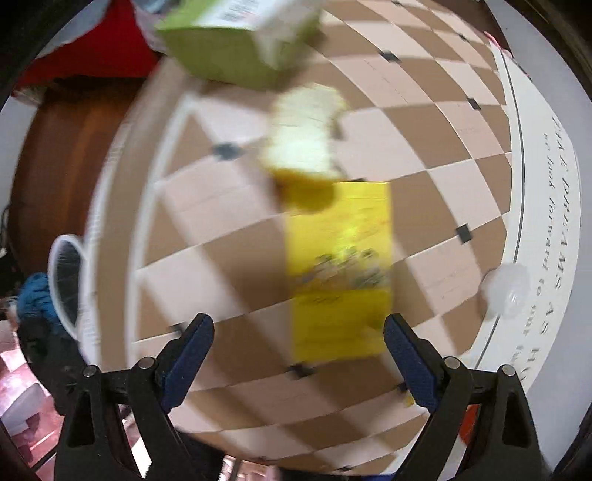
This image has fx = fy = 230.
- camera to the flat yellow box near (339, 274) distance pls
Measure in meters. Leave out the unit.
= 0.118
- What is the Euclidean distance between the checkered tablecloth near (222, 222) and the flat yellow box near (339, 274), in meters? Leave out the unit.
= 0.070
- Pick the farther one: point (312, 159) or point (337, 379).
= point (337, 379)
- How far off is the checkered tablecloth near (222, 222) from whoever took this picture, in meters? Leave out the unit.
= 0.121
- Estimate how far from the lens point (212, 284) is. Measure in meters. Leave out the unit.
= 0.124
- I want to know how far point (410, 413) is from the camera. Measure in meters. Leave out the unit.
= 0.134
